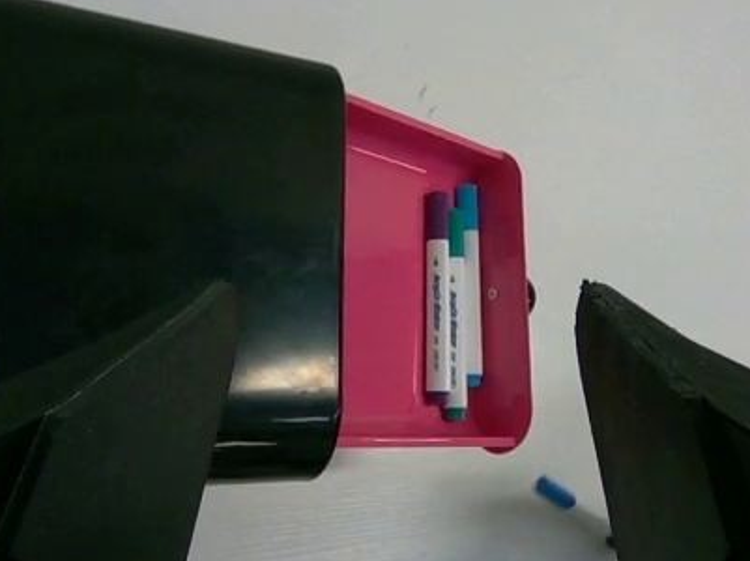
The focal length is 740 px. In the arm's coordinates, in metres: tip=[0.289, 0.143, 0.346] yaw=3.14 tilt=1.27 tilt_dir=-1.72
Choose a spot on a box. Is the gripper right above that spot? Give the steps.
Box: pixel (55, 171)
Where the gripper would land: (236, 389)
Offset right in the picture ≈ -0.075 m
Offset up in the picture ≈ 0.075 m
Picture right, in the arm's axes = (cos(yaw), sin(yaw)) = (cos(3.14), sin(3.14)) = (-1.000, 0.002)
Picture up, in the arm's axes = (-sin(yaw), cos(yaw)) = (-0.002, -1.000)
Move = offset right × picture right + offset up × picture up = -0.075 × (-1.000, 0.002) + 0.075 × (-0.002, -1.000) = (0.075, -0.075) m
Target = tip + move = (0.289, 0.143) + (0.075, -0.075) = (0.364, 0.068) m
Length of the move = √(0.075² + (-0.075)²) = 0.106 m
Lined up (within 0.02 m)? 0.106 ≥ 0.02, so no
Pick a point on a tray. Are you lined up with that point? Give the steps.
Tray: pixel (389, 322)
Where the gripper would land: (236, 389)
Offset right in the picture ≈ 0.093 m
Offset up in the picture ≈ 0.048 m
Picture right, in the arm's axes = (cos(yaw), sin(yaw)) = (cos(3.14), sin(3.14)) = (-1.000, 0.002)
Picture up, in the arm's axes = (-sin(yaw), cos(yaw)) = (-0.002, -1.000)
Move = offset right × picture right + offset up × picture up = 0.093 × (-1.000, 0.002) + 0.048 × (-0.002, -1.000) = (-0.093, -0.048) m
Target = tip + move = (0.289, 0.143) + (-0.093, -0.048) = (0.196, 0.095) m
Length of the move = √((-0.093)² + (-0.048)²) = 0.105 m
Lined up (within 0.02 m)? 0.105 ≥ 0.02, so no
